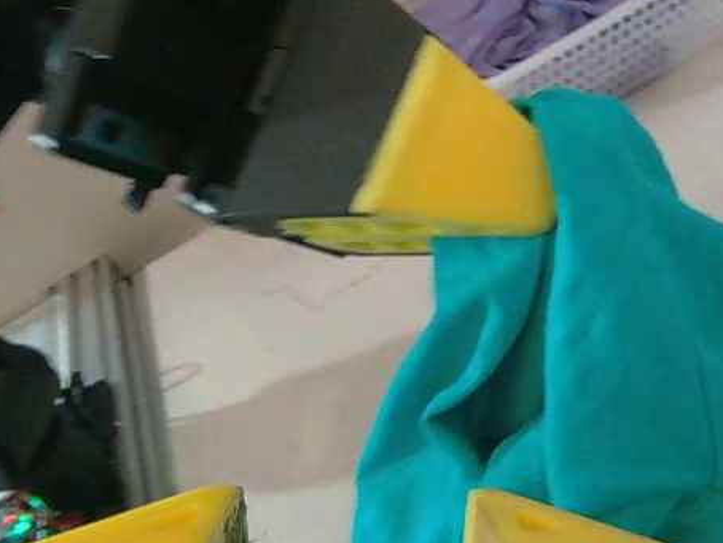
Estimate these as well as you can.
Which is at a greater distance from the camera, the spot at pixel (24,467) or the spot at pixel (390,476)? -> The spot at pixel (24,467).
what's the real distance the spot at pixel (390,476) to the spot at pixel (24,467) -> 35.5 cm.
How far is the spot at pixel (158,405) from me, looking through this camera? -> 53.1 cm.
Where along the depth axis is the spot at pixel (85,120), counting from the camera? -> 13.1 cm.
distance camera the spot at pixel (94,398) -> 55.0 cm.
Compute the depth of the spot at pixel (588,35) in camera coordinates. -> 47.0 cm.
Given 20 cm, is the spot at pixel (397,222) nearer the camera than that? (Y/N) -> Y.
